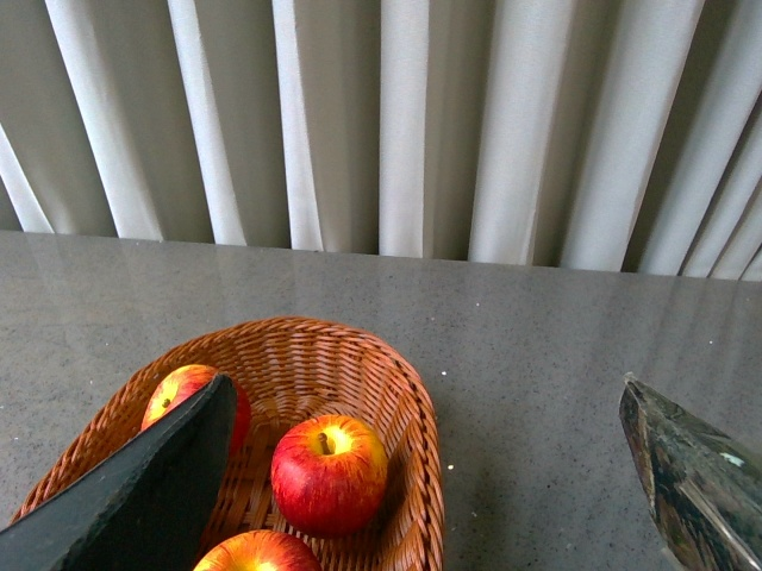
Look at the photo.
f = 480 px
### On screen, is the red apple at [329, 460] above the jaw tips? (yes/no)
No.

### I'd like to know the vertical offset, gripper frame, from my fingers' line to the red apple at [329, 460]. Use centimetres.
Down: 15.8 cm.

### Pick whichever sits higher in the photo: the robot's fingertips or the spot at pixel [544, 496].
The robot's fingertips.

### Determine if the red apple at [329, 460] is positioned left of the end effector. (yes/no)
Yes.

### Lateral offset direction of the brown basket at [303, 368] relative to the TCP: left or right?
Left.

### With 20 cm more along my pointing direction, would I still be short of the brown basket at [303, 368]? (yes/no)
Yes.

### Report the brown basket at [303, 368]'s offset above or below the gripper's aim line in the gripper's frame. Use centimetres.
Down: 20.7 cm.

